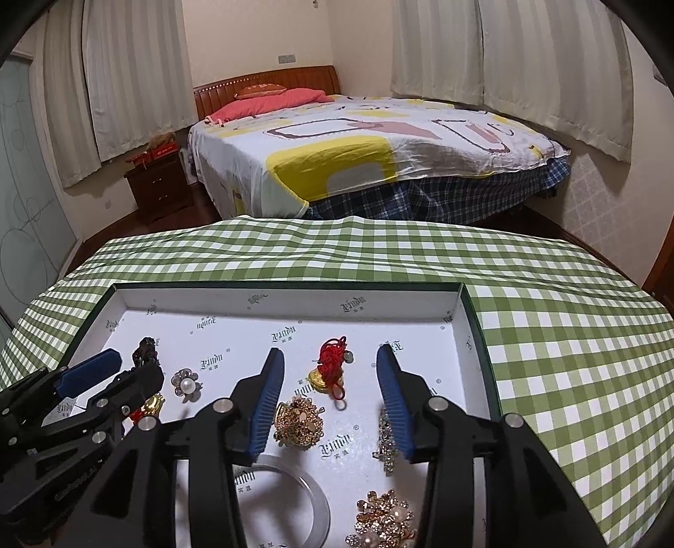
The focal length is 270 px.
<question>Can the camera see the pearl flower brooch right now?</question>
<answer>Yes</answer>
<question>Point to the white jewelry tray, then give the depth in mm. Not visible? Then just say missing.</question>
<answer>x=294, y=300, 193 mm</answer>
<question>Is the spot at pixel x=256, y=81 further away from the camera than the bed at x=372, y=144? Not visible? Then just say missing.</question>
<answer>Yes</answer>
